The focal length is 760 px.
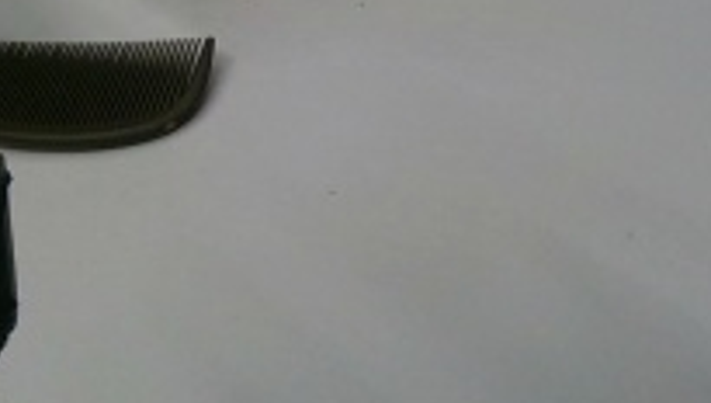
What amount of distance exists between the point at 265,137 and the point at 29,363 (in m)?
0.100

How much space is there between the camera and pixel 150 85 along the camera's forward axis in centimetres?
27.1

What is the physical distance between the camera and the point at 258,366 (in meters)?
0.193

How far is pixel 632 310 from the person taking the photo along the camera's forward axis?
192 mm

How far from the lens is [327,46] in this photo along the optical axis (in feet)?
0.921

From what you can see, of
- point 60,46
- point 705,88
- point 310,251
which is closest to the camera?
point 310,251

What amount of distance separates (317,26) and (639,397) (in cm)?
17.8

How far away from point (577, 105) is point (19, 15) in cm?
24.4

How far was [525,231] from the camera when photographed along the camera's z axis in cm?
21.2

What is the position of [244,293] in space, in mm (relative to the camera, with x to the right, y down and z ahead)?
(-31, 25, 209)

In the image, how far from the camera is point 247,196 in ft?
0.763

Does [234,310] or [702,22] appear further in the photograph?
[702,22]

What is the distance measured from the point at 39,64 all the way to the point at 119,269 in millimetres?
114

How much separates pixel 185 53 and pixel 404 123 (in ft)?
0.308

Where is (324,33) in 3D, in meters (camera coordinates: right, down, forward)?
(-0.012, -0.065, 0.287)

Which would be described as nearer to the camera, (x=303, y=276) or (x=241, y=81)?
(x=303, y=276)

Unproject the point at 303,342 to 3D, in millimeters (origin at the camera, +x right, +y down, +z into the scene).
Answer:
(-14, 35, 196)

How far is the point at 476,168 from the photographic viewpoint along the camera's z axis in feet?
0.754

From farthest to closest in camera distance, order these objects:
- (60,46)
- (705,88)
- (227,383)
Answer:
(60,46) > (705,88) > (227,383)

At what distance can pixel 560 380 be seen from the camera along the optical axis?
182 millimetres

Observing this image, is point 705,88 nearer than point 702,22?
Yes

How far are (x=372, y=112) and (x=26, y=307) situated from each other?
12.3cm

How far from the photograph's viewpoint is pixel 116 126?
256 mm
